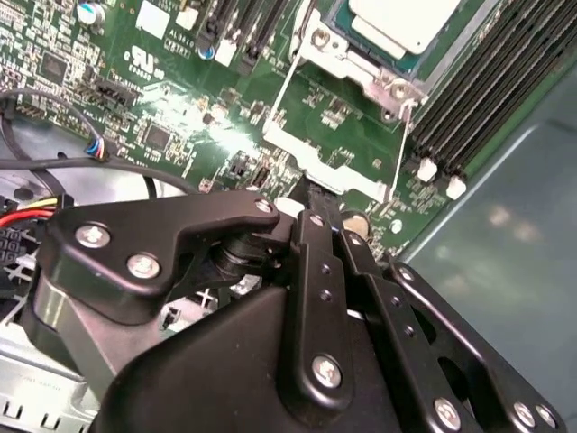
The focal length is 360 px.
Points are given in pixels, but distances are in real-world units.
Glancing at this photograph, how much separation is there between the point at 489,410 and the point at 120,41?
0.662 ft

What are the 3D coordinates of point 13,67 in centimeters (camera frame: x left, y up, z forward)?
(13.6, 7.3, 17.6)

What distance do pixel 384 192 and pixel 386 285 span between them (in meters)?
0.114

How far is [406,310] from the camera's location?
0.309ft

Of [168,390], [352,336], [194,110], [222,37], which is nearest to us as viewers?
[168,390]

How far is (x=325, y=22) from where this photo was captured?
16.1cm

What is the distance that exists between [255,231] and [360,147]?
108 mm

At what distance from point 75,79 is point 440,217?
8.40 inches

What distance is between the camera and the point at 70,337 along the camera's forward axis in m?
0.067

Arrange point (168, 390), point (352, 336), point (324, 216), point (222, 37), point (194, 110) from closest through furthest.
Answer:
point (168, 390) < point (352, 336) < point (324, 216) < point (222, 37) < point (194, 110)

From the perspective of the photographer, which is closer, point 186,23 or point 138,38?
point 186,23

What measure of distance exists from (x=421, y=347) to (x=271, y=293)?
0.121ft

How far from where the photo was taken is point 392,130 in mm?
190

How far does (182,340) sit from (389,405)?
0.142 feet

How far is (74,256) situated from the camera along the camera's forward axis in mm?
64

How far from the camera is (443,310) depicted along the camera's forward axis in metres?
0.110

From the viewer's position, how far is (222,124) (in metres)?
0.189

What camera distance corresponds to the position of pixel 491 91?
17.7 centimetres

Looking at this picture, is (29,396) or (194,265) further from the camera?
(29,396)

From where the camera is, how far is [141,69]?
0.176 m

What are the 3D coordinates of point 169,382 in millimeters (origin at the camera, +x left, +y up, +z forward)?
(18, -26, 54)

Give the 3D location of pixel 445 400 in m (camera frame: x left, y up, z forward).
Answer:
(-0.031, -0.037, 0.069)

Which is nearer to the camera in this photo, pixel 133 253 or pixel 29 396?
pixel 133 253
